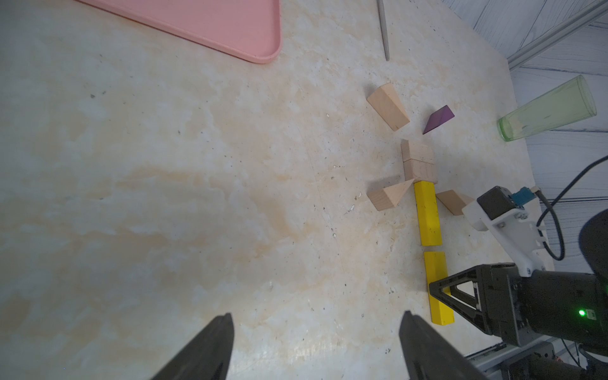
1. Give me the depth of pixel (x=248, y=288). Use centimetres. No need to be exact. Answer in a sentence.
I'd estimate 19 centimeters.
2. How much distance separates the camera from the purple wedge @ (x=439, y=119), in centimetres? No need to be exact. Answer in a sentence.
I'd say 35 centimeters.
3. Between the wood wedge @ (x=388, y=197) and the pale-wood hub blocks @ (x=420, y=164), which is further from where the shot was taken? Answer in a sentence.
The farther one is the pale-wood hub blocks.
4. Does the camera see pixel (x=502, y=200) at a greater distance than pixel (x=440, y=121)?
No.
